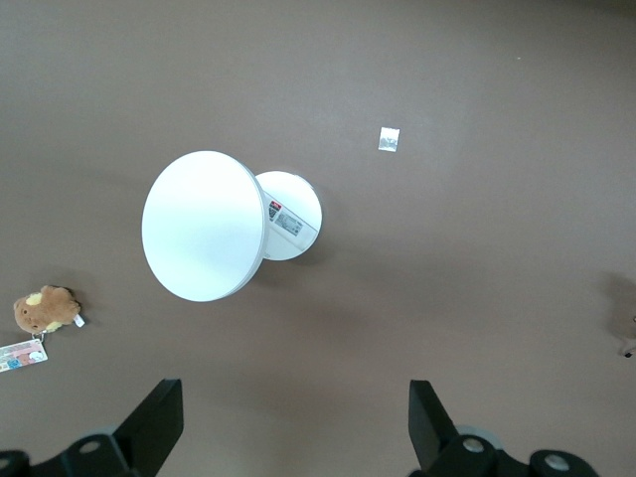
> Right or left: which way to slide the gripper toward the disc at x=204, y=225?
left
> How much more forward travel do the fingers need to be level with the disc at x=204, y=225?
5.2 in
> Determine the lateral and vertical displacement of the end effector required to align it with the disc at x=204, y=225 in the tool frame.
left 3.1 in and up 2.5 in
